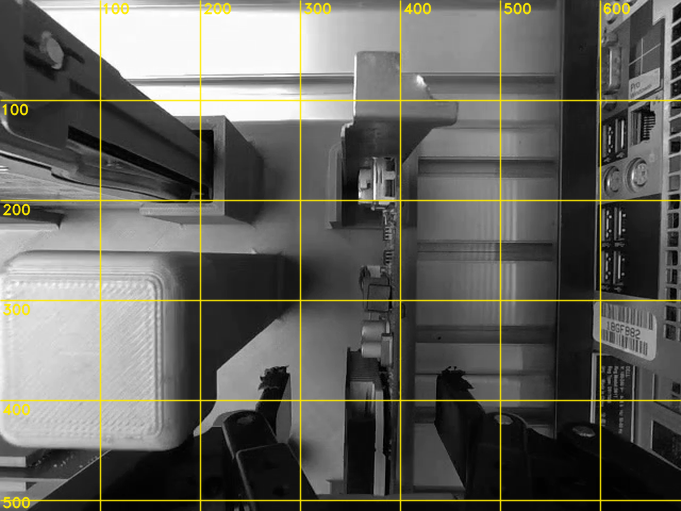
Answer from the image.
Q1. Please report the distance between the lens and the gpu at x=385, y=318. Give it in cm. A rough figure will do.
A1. 12

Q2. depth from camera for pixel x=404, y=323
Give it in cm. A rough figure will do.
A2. 20

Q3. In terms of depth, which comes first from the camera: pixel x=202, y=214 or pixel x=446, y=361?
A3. pixel x=202, y=214

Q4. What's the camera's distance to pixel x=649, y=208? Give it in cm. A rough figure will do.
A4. 15

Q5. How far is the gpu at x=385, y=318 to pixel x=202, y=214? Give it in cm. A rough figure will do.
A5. 8

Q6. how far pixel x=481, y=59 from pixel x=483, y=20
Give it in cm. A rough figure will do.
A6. 2

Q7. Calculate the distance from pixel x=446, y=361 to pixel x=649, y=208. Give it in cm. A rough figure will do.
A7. 10

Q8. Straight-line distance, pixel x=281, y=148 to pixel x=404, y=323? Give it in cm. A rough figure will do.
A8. 10

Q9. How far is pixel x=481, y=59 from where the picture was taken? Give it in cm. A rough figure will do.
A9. 20

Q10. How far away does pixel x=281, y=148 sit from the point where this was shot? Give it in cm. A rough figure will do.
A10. 20

